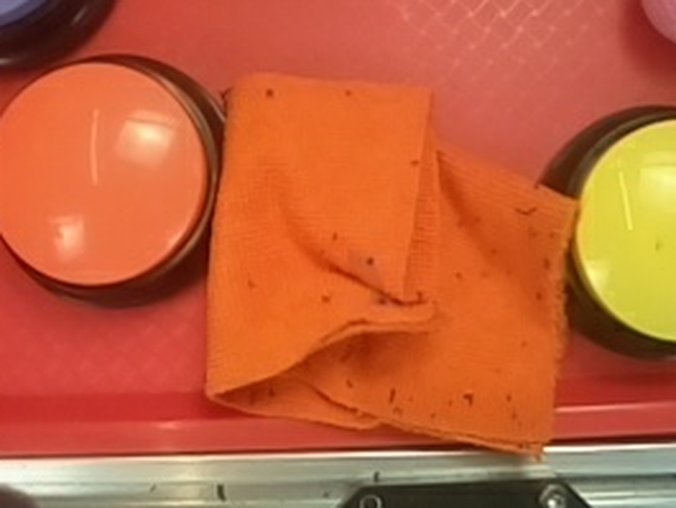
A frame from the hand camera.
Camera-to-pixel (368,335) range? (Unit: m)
0.269 m
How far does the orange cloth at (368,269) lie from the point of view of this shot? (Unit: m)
0.262 m
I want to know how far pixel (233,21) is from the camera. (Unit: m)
0.298 m
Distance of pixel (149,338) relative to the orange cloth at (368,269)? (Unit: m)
0.084 m
